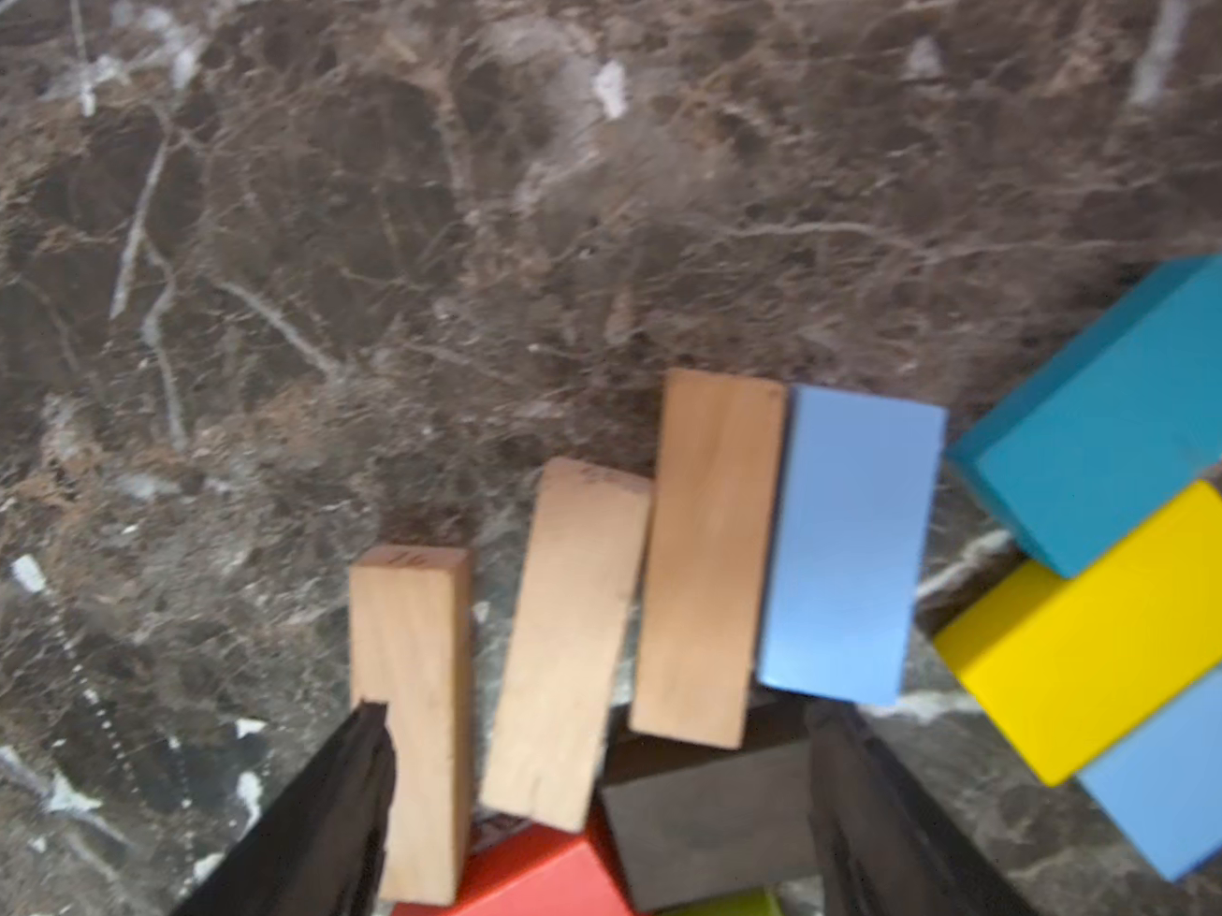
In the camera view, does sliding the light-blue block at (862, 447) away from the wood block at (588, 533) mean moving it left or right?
Right.

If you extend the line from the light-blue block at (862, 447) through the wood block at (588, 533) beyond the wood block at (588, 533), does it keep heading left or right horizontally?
Left.

